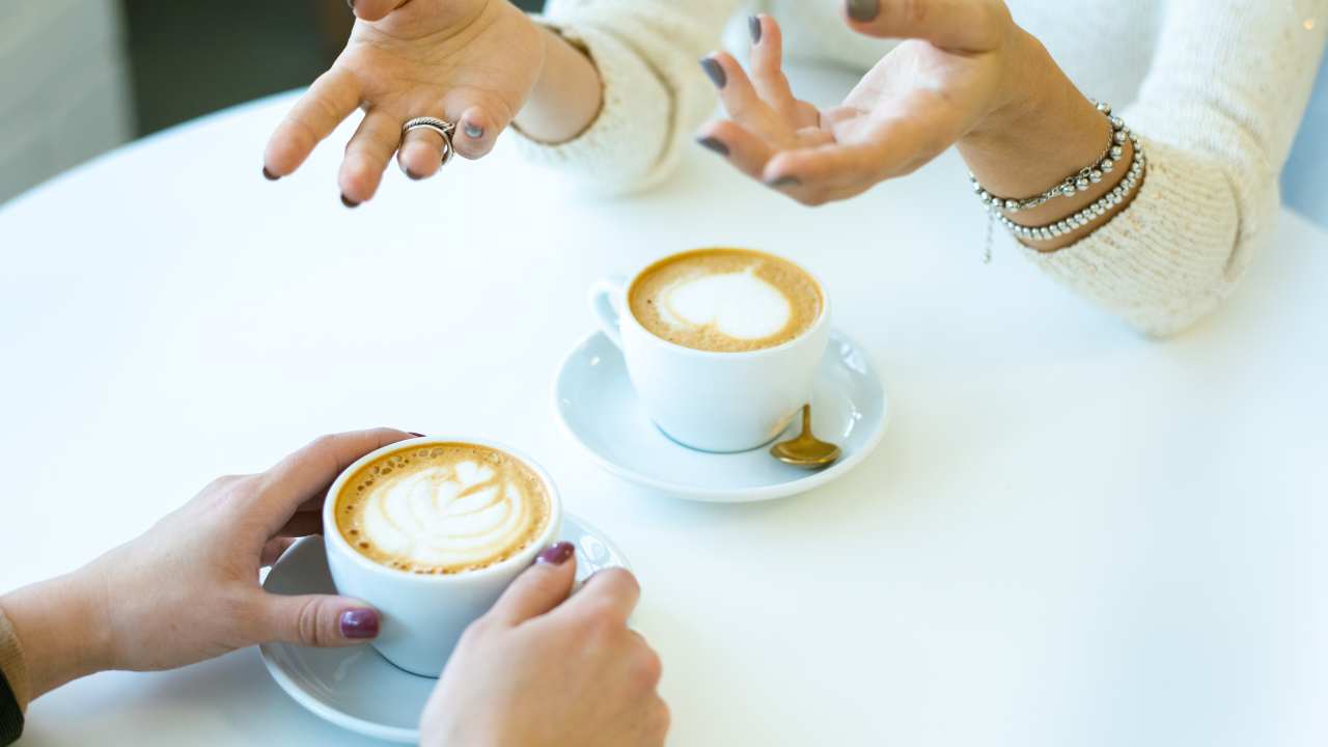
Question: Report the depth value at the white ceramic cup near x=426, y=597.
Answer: About 67.2 centimeters from the camera.

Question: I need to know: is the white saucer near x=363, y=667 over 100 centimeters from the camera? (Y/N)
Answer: N.

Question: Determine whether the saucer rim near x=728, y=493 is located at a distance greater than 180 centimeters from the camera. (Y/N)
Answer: N.

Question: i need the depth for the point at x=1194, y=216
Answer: Estimated at 90.6 centimeters.

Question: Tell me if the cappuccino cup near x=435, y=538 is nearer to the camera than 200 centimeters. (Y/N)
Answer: Y.

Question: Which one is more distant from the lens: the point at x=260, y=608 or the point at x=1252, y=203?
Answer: The point at x=1252, y=203 is the farther one.

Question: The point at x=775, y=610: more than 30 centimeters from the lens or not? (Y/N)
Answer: Y.

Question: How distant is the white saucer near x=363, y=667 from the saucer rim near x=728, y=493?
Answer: My estimate is 17.8 centimeters.

